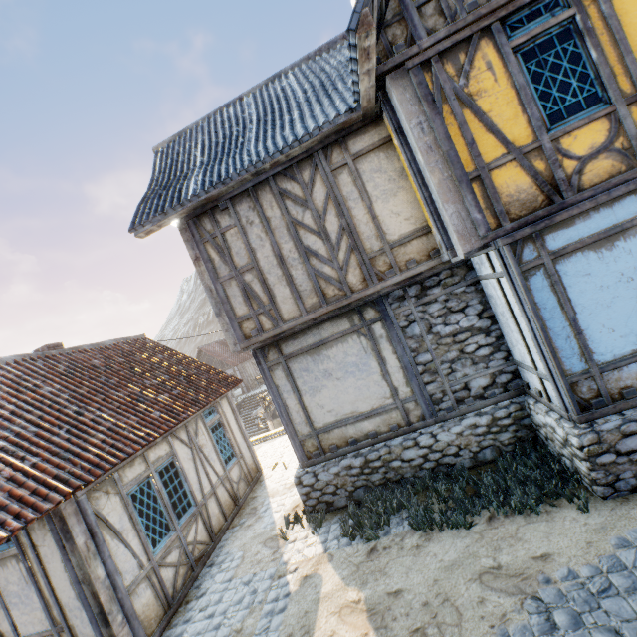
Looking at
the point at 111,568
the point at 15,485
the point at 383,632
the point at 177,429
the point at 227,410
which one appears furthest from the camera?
the point at 227,410

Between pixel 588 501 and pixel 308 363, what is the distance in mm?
5015

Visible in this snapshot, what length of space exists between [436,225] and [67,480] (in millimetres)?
7357

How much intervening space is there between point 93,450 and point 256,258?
476cm

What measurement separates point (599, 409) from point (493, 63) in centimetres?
529

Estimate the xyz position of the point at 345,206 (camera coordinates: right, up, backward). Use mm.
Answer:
(515, 2108, -5996)

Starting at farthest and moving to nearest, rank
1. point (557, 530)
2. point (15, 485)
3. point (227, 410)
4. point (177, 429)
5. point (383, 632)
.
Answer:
point (227, 410) > point (177, 429) > point (15, 485) > point (557, 530) > point (383, 632)

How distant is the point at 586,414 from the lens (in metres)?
4.67

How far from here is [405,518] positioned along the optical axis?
5.81 m

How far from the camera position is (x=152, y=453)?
689 centimetres

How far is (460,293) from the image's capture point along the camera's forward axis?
6352mm

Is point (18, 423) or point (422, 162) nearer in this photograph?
point (422, 162)

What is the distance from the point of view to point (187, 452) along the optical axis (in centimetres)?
785

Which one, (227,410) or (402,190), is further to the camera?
(227,410)

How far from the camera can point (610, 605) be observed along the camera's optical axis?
3.34 metres

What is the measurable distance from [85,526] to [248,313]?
4.40 meters

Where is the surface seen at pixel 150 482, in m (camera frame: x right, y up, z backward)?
(-3.46, -3.37, -6.56)

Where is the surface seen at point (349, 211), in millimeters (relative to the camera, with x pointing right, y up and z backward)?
(593, 2023, -6023)

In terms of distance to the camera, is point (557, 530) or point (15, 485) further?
point (15, 485)

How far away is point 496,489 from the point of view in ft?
17.9

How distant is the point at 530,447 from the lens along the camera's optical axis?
233 inches

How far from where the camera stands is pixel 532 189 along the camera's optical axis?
4691 millimetres

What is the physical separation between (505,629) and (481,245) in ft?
15.7
